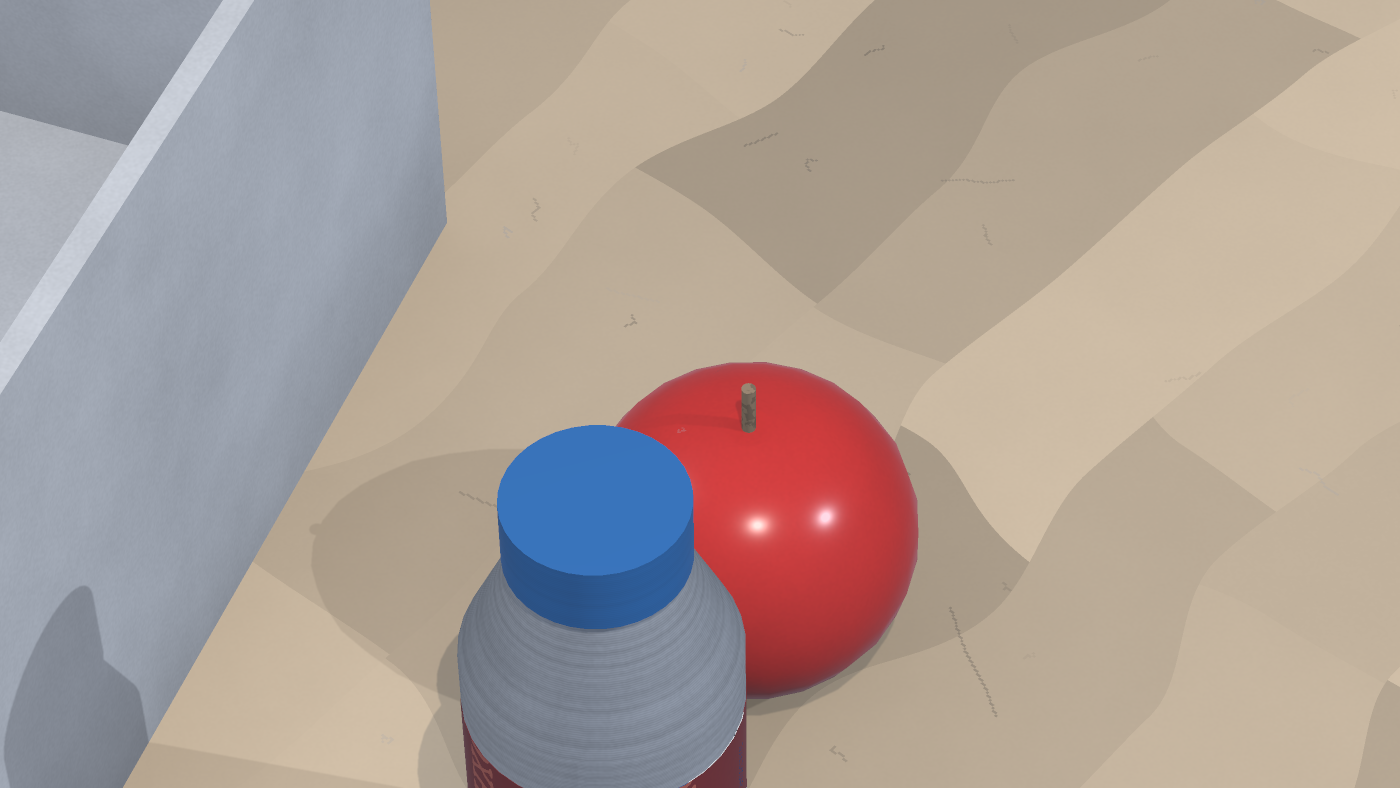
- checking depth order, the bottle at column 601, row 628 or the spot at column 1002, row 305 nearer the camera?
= bottle at column 601, row 628
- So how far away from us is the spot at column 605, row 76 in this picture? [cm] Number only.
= 89.0
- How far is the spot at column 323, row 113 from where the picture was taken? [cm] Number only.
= 77.8
